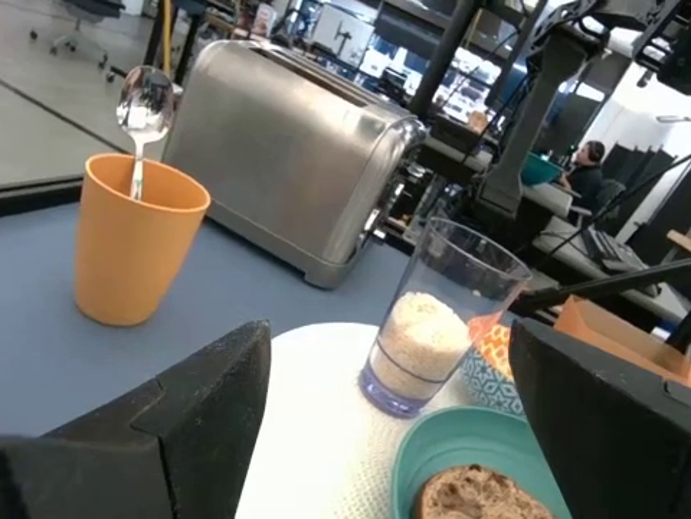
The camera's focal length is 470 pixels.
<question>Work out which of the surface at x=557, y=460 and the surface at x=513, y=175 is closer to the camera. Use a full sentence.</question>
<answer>Comparing the surface at x=557, y=460 and the surface at x=513, y=175, the smaller distance from the camera belongs to the surface at x=557, y=460.</answer>
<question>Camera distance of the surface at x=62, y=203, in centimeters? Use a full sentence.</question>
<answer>Looking through the camera, the surface at x=62, y=203 is about 44.2 cm away.</answer>
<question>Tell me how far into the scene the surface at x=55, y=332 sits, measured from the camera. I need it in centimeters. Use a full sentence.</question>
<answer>Along the camera's viewing axis, the surface at x=55, y=332 is 30.6 cm out.</answer>
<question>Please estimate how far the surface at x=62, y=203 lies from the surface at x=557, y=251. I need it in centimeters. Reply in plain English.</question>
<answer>Straight-line distance, the surface at x=62, y=203 to the surface at x=557, y=251: 92.8 cm.</answer>
